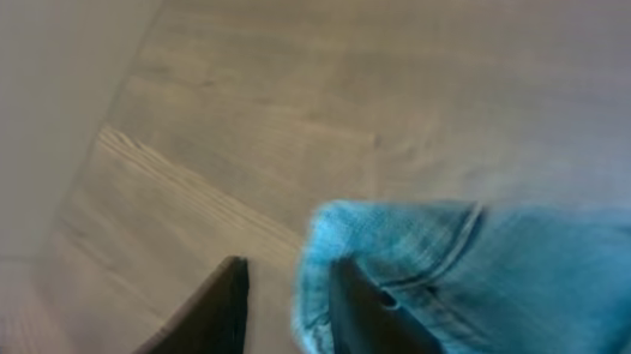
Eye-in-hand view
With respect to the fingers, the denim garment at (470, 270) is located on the right.
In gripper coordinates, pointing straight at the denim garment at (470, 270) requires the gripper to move down.
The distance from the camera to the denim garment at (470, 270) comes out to 282 millimeters.
